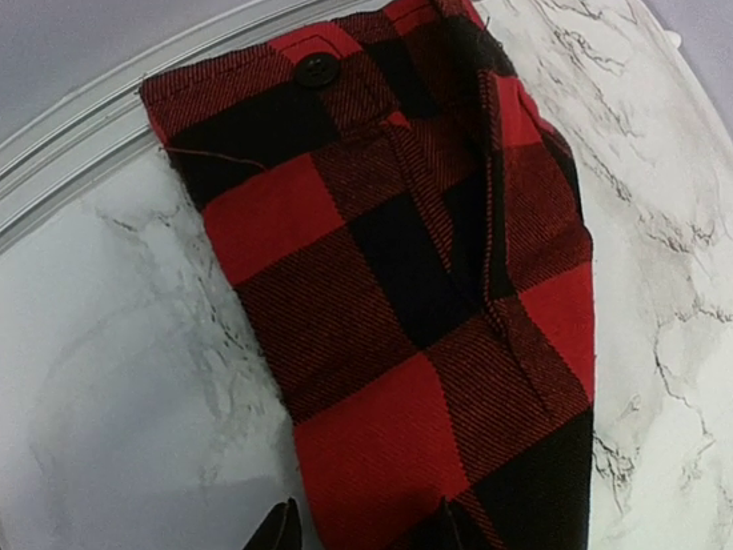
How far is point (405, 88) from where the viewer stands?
4.61 inches

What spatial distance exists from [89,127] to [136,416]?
0.111 metres

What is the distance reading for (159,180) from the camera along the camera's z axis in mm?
105

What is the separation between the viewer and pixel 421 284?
10.5 cm

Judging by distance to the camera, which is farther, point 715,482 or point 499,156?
point 715,482

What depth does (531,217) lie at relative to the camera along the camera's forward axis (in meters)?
0.111

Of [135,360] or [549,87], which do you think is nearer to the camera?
[135,360]

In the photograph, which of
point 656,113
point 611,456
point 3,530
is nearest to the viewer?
point 3,530

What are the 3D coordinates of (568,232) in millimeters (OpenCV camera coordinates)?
(55, -12, 113)

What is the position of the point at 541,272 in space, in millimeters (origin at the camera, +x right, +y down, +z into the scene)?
(44, -1, 108)

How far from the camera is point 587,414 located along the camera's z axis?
4.02 inches

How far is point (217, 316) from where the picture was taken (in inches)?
4.07

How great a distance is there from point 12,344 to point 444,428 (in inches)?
4.31

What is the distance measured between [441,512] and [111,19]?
20.5cm

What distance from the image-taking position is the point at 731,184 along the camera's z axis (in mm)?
159

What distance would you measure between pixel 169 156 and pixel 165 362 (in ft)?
0.170

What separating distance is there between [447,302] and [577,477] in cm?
5.7

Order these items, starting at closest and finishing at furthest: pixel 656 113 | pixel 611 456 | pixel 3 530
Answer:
1. pixel 3 530
2. pixel 611 456
3. pixel 656 113

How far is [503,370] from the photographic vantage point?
0.100 meters

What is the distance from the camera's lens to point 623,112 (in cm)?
14.5

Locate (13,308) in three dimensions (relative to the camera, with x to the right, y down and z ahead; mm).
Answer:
(-91, 8, 91)

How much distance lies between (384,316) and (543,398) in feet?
0.142

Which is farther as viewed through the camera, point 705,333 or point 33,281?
point 705,333
